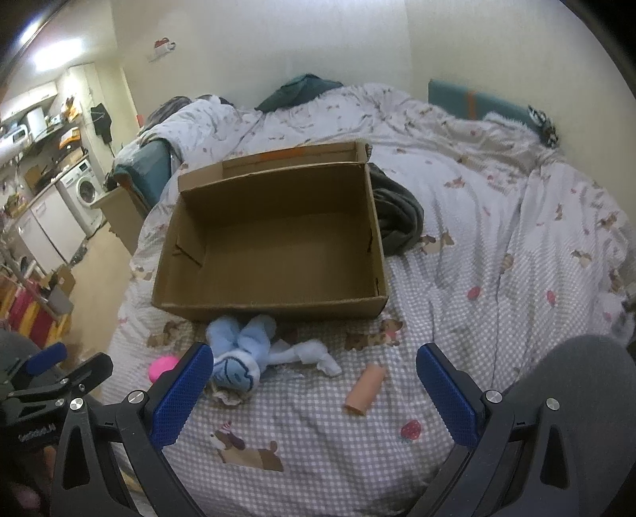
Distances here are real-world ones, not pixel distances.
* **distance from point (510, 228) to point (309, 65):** 163 centimetres
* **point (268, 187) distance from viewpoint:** 33 centimetres
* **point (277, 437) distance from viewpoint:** 21 centimetres
